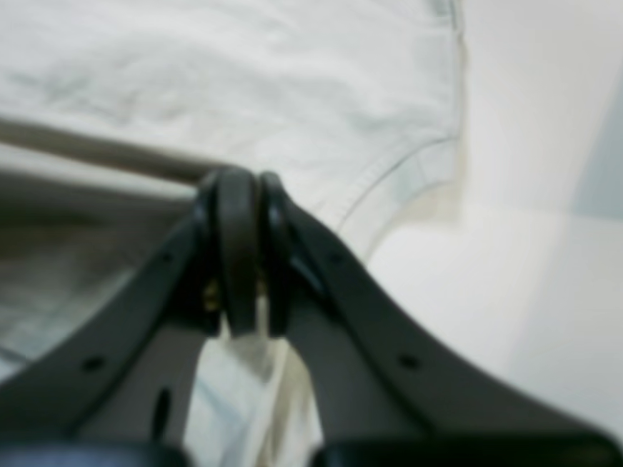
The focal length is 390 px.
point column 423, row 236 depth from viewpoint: 21.1 cm
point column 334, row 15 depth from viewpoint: 21.2 cm
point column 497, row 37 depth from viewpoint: 23.1 cm
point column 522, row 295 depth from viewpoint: 21.9 cm
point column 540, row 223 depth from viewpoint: 22.5 cm
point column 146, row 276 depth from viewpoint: 7.5 cm
